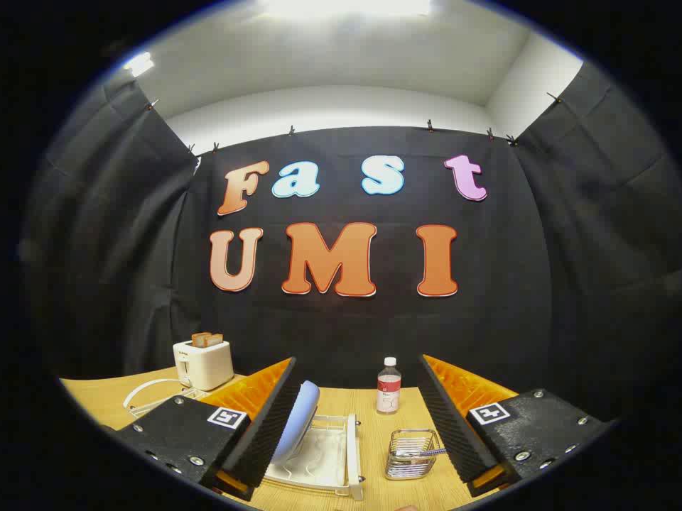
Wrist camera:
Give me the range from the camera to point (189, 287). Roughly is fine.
92 centimeters
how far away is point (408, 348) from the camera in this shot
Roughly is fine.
72 centimeters
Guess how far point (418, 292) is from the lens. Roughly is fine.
78 centimeters
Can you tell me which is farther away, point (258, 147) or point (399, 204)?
point (258, 147)
